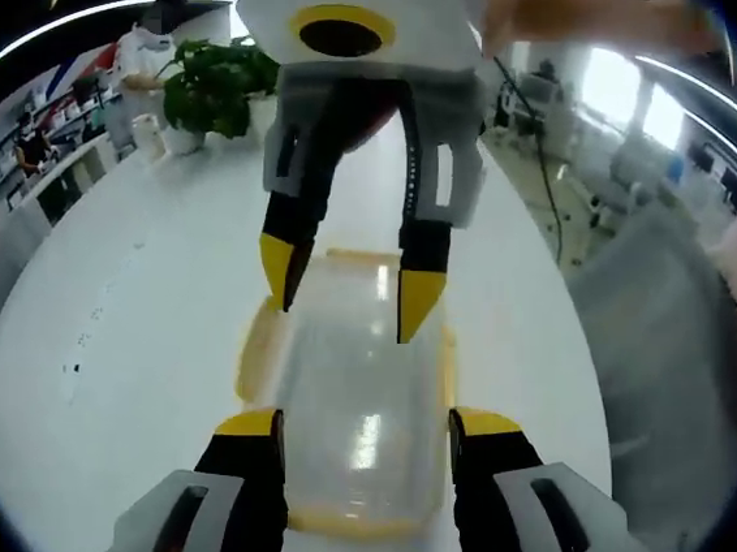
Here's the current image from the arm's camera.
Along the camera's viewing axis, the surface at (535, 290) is 281 mm out.
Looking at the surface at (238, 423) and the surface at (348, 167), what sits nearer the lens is the surface at (238, 423).
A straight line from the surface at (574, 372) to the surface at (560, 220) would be 2158 mm long.
